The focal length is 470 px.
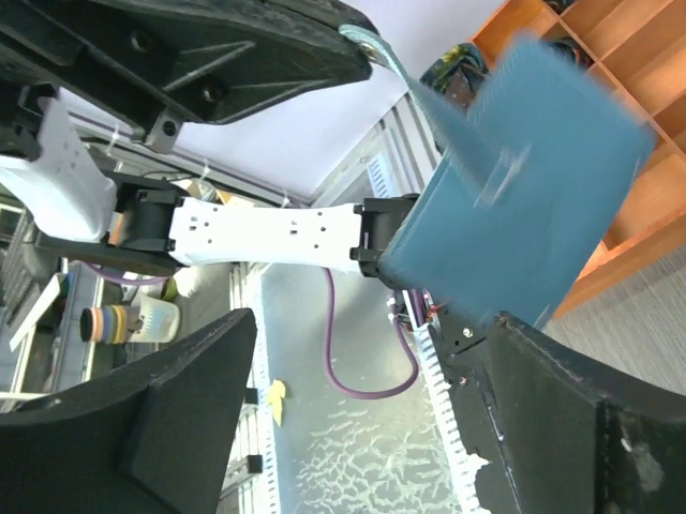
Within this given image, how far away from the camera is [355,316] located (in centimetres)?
67.3

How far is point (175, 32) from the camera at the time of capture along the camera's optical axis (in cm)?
15.6

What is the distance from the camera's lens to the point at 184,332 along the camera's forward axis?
3525mm

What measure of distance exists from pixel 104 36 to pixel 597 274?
0.375 metres

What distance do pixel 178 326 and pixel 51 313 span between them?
100.5cm

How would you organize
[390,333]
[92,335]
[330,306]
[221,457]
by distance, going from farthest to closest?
[92,335] > [330,306] > [390,333] > [221,457]

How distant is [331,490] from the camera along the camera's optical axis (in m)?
0.616

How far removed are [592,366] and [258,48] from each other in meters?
0.133

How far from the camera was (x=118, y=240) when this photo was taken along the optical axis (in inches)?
18.56

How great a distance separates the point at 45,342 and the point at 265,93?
4.114 metres

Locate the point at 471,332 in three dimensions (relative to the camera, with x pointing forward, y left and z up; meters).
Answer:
(0.495, -0.140, -0.082)

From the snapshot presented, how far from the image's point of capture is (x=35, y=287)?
2.090 feet

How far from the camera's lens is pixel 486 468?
446 millimetres

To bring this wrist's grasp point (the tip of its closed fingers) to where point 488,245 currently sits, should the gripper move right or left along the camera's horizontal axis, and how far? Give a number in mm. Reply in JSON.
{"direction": "right", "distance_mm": 51}

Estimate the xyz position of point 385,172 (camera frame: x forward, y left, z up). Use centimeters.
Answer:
(70.6, -6.6, 12.8)

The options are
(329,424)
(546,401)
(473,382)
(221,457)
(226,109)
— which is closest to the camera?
(546,401)

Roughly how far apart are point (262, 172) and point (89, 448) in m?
0.764

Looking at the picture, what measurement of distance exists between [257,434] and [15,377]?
131.42 inches

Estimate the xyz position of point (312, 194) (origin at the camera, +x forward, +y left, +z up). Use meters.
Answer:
(0.865, 0.054, 0.115)

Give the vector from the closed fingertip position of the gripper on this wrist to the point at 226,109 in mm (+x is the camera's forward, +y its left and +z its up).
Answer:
(37, 53, 78)

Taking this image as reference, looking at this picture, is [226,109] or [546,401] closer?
[546,401]

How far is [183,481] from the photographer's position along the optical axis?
0.316 ft

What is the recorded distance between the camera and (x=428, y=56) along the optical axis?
67.2cm

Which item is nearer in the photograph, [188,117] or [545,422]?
[545,422]

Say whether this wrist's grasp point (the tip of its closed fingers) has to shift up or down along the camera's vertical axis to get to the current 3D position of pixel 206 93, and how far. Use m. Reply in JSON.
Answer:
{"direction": "up", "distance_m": 0.082}

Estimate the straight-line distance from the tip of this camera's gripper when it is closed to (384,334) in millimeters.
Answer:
475

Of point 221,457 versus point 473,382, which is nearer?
point 221,457
